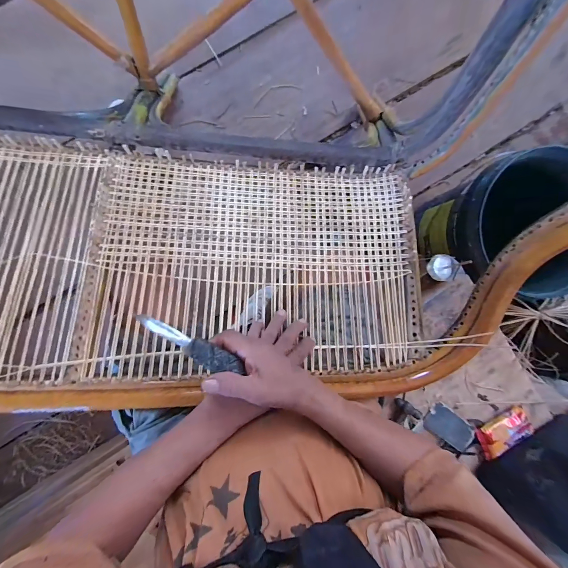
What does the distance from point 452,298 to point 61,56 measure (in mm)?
1152

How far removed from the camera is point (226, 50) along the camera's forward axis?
2.409ft

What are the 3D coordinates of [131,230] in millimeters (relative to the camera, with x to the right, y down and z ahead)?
(-241, -85, 447)

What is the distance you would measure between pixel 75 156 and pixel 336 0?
0.774 m

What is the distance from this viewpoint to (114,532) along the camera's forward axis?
0.269 m

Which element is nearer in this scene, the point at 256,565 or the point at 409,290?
the point at 256,565

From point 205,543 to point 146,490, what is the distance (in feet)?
0.300

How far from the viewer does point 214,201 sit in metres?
0.480

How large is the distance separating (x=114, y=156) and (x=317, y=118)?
1.803 feet

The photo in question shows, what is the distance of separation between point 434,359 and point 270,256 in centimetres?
30.2

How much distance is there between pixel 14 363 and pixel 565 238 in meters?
0.691

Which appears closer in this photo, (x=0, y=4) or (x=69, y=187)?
(x=69, y=187)

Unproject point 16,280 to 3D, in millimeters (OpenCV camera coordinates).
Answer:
(-385, -6, 406)

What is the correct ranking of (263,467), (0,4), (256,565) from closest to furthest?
(256,565) → (263,467) → (0,4)

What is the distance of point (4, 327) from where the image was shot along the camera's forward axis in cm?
38.8

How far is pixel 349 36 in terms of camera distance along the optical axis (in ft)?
2.567

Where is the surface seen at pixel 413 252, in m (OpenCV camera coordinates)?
(0.214, -0.052, 0.468)

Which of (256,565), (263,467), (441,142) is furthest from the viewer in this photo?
(441,142)

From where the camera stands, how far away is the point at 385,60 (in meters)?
0.805

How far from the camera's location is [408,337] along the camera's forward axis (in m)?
0.447

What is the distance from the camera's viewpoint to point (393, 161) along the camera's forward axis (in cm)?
52.1

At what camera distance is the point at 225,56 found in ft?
2.435

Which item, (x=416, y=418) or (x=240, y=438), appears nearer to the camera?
(x=240, y=438)
